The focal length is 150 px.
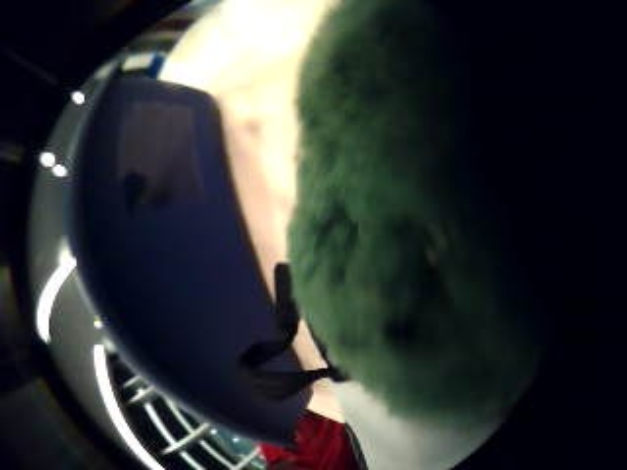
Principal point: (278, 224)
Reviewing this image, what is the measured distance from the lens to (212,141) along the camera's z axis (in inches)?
3.22

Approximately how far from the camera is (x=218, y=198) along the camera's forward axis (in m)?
0.086

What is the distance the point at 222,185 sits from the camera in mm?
89

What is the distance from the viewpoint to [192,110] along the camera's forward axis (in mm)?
68
